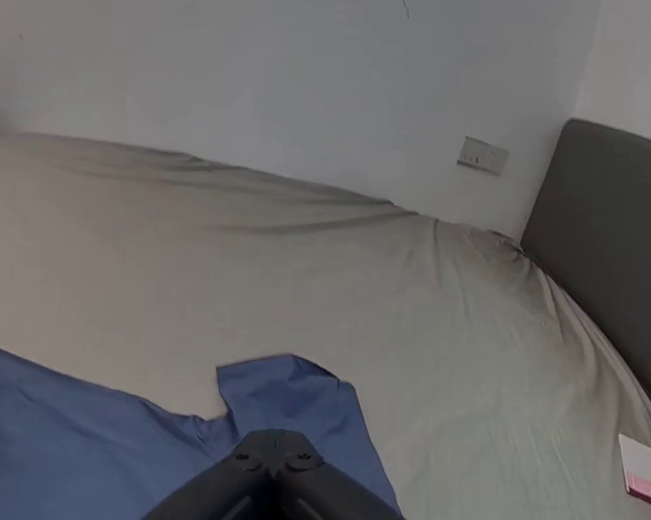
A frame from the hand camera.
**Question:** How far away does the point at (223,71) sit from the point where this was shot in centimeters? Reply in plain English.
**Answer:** Relative to the camera, the point at (223,71) sits at a depth of 115.2 centimetres.

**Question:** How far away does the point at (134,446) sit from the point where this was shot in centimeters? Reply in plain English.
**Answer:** Relative to the camera, the point at (134,446) sits at a depth of 33.8 centimetres.

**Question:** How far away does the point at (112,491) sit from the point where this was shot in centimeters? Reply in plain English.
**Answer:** Relative to the camera, the point at (112,491) sits at a depth of 28.6 centimetres.

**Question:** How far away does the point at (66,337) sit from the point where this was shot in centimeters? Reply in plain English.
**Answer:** Relative to the camera, the point at (66,337) sits at a depth of 43.4 centimetres.

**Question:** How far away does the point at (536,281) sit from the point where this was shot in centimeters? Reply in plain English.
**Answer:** Relative to the camera, the point at (536,281) sits at a depth of 106.8 centimetres.

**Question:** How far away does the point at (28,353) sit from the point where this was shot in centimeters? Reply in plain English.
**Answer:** Relative to the camera, the point at (28,353) sits at a depth of 38.7 centimetres.

